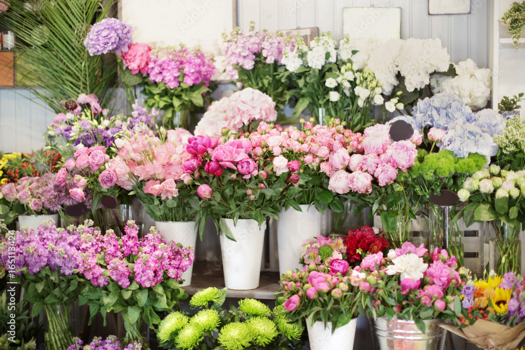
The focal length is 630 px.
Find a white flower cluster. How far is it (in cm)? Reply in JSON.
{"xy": [398, 60], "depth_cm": 241.6}
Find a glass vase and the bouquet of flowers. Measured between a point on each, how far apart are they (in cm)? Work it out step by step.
Glass vase: at (445, 231), depth ≈ 226.6 cm
Bouquet of flowers: at (132, 275), depth ≈ 210.8 cm
Offset in the image plane ≈ 110.0 cm
Depth offset = 226.6 - 210.8 = 15.8 cm
Distance = √(offset in the image plane² + depth offset²) = √(110.0² + 15.8²) = 111.1 cm
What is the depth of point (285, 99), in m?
2.629
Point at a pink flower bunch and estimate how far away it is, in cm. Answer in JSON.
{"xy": [416, 277], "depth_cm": 198.4}
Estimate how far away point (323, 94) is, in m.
2.545
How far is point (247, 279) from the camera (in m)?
2.353
